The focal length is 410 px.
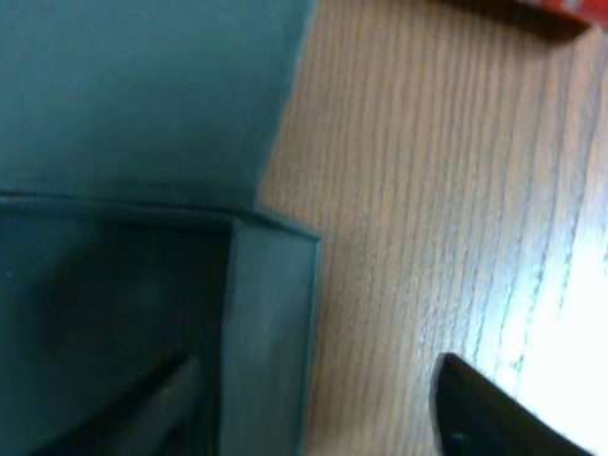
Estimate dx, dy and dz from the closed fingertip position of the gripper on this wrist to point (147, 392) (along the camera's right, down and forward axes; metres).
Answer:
(-0.029, -0.005, -0.023)

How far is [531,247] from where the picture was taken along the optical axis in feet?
0.498

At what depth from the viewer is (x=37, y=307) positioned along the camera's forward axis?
0.189m

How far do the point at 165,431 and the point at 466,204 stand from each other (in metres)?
0.130

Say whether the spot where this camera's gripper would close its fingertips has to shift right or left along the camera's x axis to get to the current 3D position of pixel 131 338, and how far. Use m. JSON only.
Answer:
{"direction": "left", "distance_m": 0.076}

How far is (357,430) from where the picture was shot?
0.160 metres

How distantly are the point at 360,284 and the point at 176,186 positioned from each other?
8.7 centimetres

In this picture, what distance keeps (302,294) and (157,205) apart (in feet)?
0.232

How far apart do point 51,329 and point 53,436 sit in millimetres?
48

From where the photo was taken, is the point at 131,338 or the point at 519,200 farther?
the point at 131,338

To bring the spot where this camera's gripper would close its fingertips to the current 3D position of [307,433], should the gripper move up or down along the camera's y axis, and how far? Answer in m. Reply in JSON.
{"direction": "down", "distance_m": 0.048}

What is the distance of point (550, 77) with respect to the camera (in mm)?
156

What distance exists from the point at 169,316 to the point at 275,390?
2.27 inches

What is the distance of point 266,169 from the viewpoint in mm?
178

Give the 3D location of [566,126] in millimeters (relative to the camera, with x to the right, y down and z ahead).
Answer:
(100, -39, 153)

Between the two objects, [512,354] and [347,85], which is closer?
[512,354]

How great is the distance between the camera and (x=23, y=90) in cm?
19.8

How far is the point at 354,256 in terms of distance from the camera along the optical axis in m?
0.166

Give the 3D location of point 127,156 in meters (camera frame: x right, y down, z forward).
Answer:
(-0.079, -0.032, 0.186)

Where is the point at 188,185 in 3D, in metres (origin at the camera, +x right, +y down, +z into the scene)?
(-0.049, -0.018, 0.176)

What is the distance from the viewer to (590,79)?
0.501 ft

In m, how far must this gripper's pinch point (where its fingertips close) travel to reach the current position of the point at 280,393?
0.065

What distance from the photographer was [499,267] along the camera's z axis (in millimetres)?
154

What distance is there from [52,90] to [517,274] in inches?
8.68
